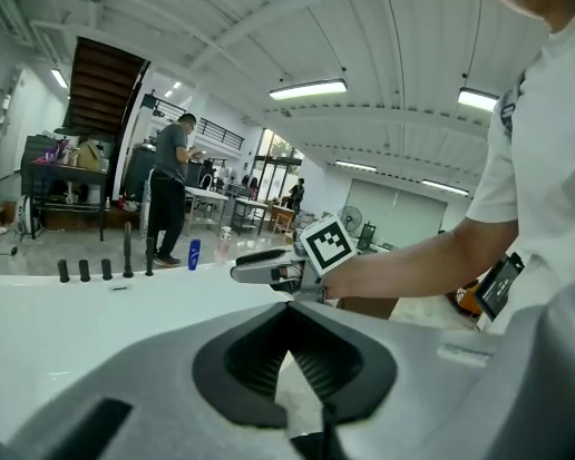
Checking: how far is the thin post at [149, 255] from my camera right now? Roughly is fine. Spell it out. sixty-seven centimetres
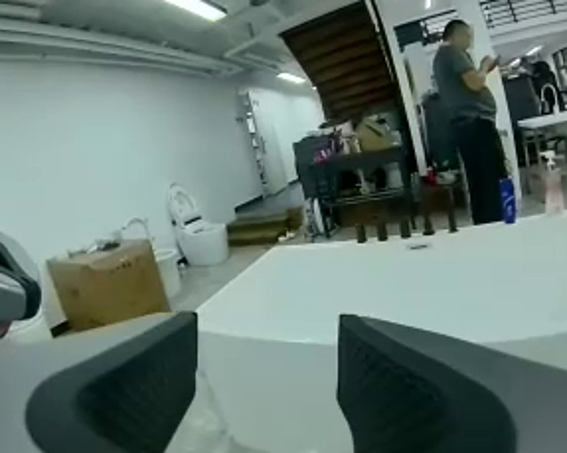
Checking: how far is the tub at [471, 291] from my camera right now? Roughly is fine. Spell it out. eighty centimetres
